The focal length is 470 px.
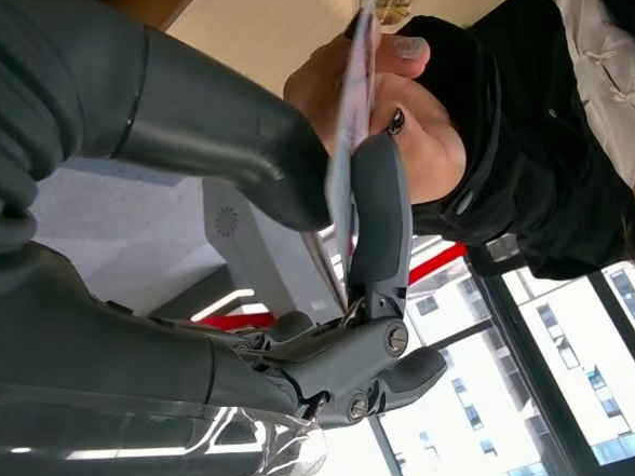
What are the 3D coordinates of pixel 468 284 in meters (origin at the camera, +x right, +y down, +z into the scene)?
(1.195, 0.368, 3.585)

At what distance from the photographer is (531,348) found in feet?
10.46

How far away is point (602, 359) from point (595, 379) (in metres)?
0.14

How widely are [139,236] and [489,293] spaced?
2398mm

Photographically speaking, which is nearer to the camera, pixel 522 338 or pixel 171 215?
pixel 171 215

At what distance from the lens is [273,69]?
50.4 centimetres

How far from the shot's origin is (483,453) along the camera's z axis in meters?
3.38

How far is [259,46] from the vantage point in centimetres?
46.4

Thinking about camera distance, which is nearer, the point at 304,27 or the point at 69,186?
the point at 304,27

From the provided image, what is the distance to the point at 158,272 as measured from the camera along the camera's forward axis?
9.517ft

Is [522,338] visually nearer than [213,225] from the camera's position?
No

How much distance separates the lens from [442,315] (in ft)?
12.04

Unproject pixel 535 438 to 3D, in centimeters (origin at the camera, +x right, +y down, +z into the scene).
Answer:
(157.6, 145.7, 320.3)

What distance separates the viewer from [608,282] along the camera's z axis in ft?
9.96

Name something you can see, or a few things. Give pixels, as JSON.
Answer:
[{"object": "windows", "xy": [593, 402]}]

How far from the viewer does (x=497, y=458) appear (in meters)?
3.33

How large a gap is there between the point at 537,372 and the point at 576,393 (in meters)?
0.28

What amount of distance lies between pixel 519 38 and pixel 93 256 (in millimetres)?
2253
